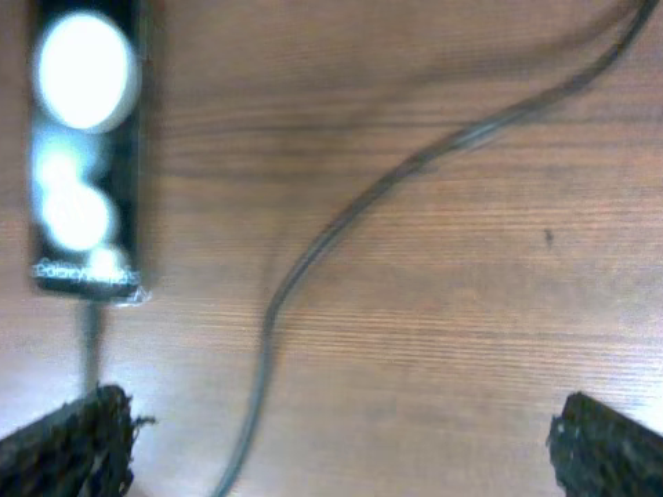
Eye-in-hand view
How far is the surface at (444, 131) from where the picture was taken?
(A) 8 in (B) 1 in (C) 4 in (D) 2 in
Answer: A
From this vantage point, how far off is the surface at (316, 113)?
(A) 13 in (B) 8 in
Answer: B
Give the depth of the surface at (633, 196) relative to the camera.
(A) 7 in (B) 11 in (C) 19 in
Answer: A
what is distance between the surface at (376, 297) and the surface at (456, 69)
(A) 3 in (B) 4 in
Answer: B
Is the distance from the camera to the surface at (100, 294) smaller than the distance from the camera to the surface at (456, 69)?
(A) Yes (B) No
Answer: B
